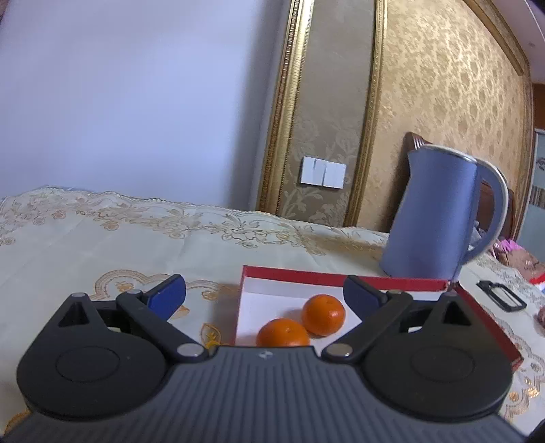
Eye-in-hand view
Q1. Which is at a greater distance from the camera, point <241, 239> or point <62, 151>?
A1. point <62, 151>

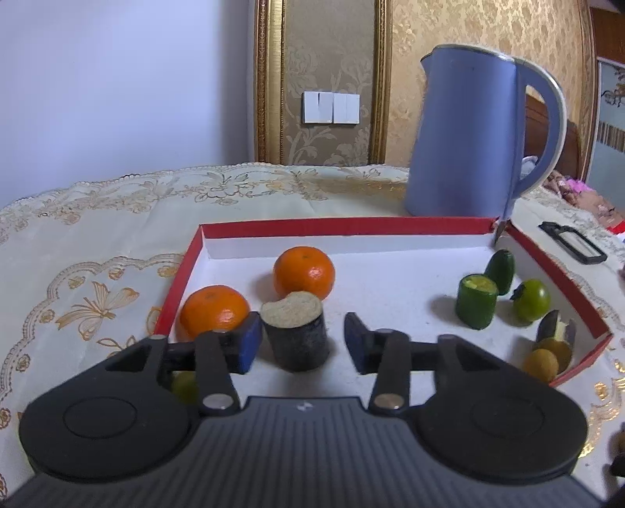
Q2. Which is at a greater distance from the camera, point <448, 192> or point <372, 131>?
A2. point <372, 131>

